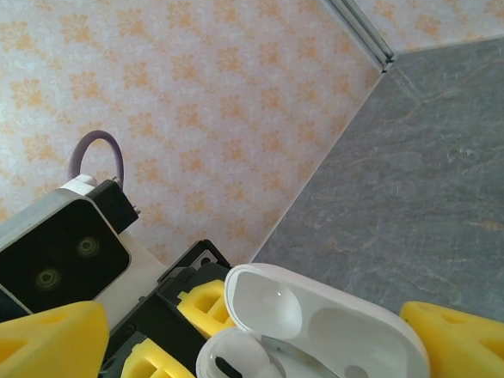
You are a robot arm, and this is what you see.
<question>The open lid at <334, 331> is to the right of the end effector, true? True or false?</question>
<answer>True.</answer>
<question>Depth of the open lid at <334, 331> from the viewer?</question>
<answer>3.2 in.</answer>
